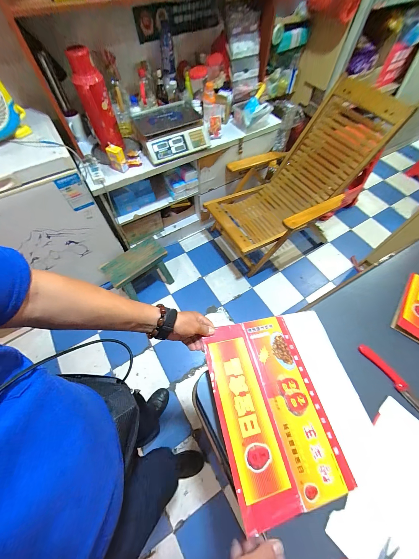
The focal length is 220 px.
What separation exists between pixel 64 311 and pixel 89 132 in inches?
51.35

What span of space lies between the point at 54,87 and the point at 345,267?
1.849m

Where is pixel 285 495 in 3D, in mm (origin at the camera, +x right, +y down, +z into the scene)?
(127, 362, 362)

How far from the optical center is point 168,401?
3.693ft

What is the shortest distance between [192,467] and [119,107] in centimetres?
178.7

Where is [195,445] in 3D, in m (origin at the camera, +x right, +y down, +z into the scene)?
(-0.069, 0.817, 1.063)

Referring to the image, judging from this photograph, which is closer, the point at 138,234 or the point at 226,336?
the point at 226,336

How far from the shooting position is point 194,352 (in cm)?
125.2

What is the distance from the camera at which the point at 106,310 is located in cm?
35.1

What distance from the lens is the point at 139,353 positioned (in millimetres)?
1243

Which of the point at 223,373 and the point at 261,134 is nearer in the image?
the point at 223,373

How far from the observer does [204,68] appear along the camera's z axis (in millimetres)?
1179

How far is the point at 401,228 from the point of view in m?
1.187

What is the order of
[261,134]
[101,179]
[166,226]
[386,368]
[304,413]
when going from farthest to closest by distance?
[166,226] → [261,134] → [101,179] → [386,368] → [304,413]

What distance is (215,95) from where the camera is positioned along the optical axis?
109.1 cm

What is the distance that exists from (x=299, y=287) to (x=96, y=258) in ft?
4.234

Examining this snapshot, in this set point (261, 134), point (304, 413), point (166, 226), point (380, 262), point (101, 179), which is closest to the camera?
point (304, 413)

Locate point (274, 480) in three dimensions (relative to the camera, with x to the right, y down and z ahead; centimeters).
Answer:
(11.2, 34.6, 37.2)

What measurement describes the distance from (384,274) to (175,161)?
101.1 cm

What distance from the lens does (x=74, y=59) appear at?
860 millimetres

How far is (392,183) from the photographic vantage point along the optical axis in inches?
78.22

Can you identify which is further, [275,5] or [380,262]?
[275,5]

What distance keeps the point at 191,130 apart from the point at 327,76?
91.5 centimetres
